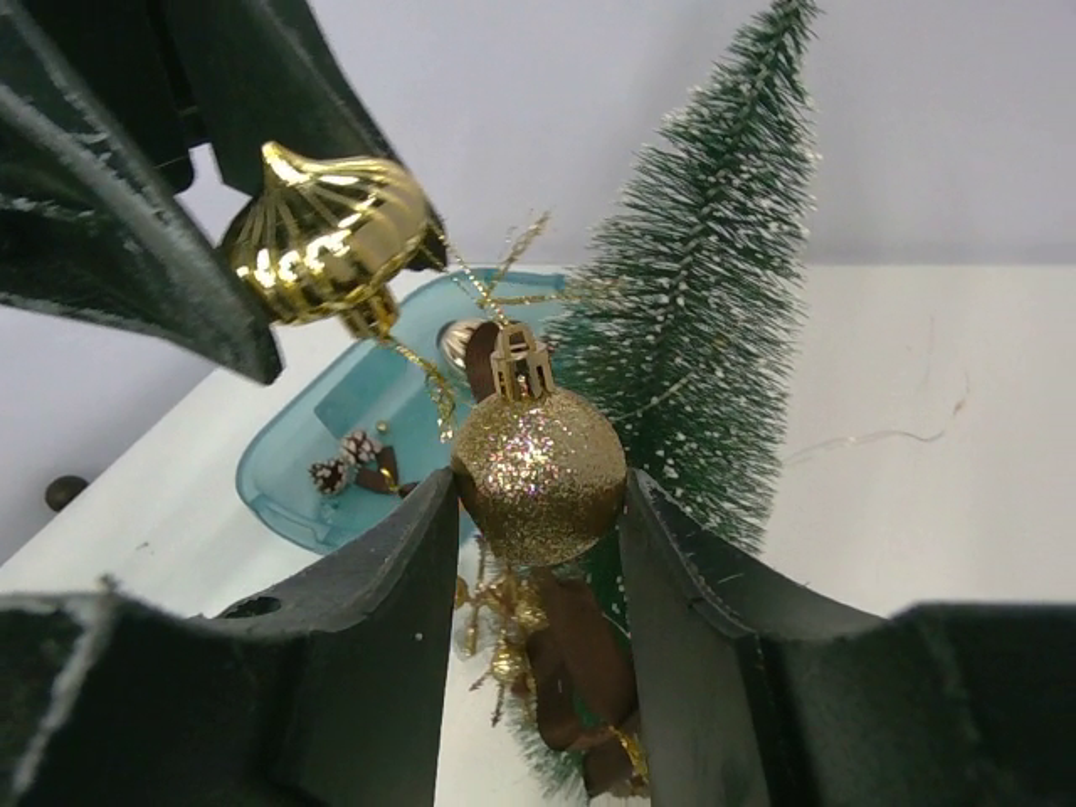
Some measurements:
### Where is the glittery gold ball ornament seen at (x=540, y=466) vertically in the frame compared to the ribbed gold ornament seen at (x=330, y=231), up or down?
Down

### When the ribbed gold ornament seen at (x=330, y=231) is moved to the glittery gold ball ornament seen at (x=540, y=466), does it go right or left in the photo?
Right

### Hey, can you tell me if the glittery gold ball ornament seen at (x=540, y=466) is narrower than 0.019 meters? Reply YES or NO.
NO

